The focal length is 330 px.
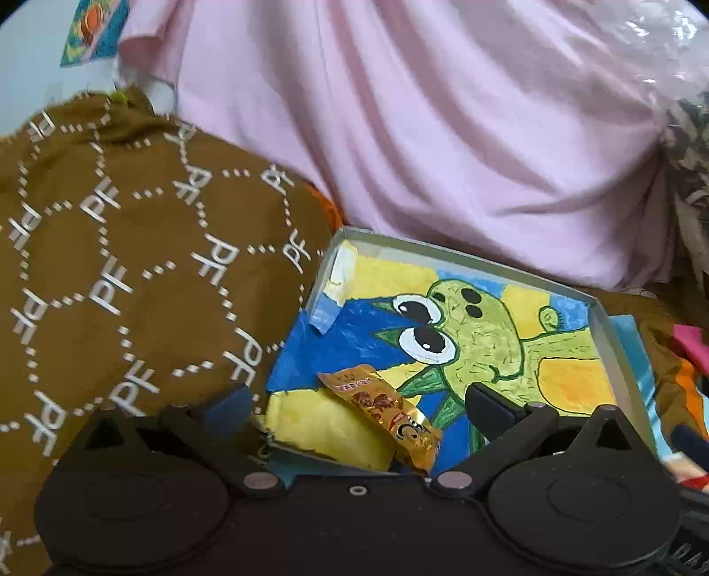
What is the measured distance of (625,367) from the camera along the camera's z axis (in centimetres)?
28.2

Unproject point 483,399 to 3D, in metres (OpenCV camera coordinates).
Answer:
(0.048, 0.036, 0.116)

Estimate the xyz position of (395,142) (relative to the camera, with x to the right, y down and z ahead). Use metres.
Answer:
(0.043, -0.188, 0.348)

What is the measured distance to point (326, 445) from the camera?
19.6 cm

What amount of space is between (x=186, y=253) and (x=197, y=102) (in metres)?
0.246

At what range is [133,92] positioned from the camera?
256 mm

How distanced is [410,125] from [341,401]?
31.4 cm

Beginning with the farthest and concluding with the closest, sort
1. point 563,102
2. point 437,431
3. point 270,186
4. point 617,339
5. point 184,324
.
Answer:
point 563,102 → point 617,339 → point 270,186 → point 437,431 → point 184,324

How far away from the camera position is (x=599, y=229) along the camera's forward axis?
1.363 feet

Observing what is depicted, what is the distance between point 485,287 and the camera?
14.46 inches

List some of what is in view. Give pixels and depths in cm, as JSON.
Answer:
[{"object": "shallow grey tray", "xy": [442, 250], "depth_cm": 36.3}, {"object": "gold snack packet", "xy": [380, 417], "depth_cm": 21.8}]

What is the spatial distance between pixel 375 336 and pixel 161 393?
18.9 centimetres

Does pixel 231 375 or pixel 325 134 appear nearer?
pixel 231 375

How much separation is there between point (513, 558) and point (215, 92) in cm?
44.6

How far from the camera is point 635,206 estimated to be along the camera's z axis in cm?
41.0

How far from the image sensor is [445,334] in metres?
0.312

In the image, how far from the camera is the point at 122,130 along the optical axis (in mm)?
201

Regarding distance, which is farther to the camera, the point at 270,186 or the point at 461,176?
the point at 461,176
